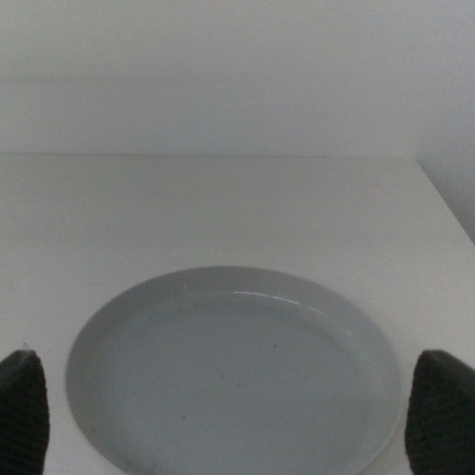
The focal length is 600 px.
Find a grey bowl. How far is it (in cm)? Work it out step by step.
Pixel: (234, 370)
Endpoints: (66, 370), (400, 370)
Apparent span = 400 − 66 = 334 px
Actual span ≈ 18.7 cm
Distance = focal length × actual span / apparent span = 600 × 18.7 / 334 = 33.6 cm
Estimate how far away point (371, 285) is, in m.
0.441
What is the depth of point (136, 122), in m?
0.621
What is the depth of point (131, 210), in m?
0.529
